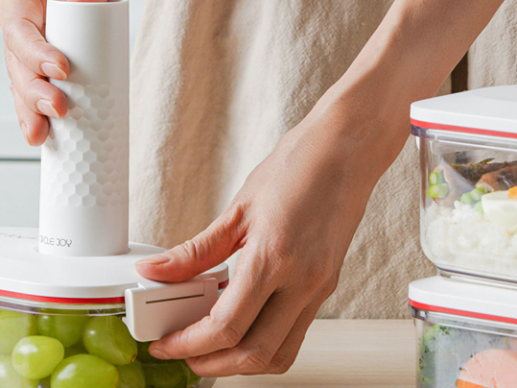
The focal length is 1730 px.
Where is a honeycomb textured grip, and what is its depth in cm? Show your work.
Position in the image: (87, 133)
Edge pixels: (81, 255), (93, 4)
Size in the image = √((93 - 81)² + (255 - 4)²) = 251 px
True size ≈ 13.7 cm
Distance from the camera = focal length · true size / size in the image = 1730 · 13.7 / 251 = 94.4 cm
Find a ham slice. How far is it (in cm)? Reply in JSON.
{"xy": [509, 378], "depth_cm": 87.0}
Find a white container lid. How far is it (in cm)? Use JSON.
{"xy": [12, 266], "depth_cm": 91.0}
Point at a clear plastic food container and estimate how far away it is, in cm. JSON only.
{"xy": [16, 329], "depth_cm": 89.6}
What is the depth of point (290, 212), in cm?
92.2
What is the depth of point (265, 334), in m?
0.918
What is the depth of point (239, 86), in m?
1.288
